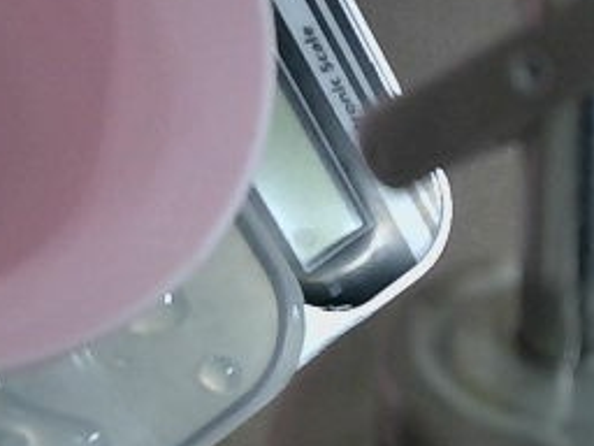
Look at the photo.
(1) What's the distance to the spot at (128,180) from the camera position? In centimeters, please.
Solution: 16.1cm, roughly.
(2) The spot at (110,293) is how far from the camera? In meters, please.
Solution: 0.133m.
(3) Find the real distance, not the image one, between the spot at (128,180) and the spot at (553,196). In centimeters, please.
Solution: That's roughly 6.6cm.
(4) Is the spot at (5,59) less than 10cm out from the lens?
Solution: no
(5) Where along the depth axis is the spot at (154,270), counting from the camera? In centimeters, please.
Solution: I'd estimate 13.2cm.
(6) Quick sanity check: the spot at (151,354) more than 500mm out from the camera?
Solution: no
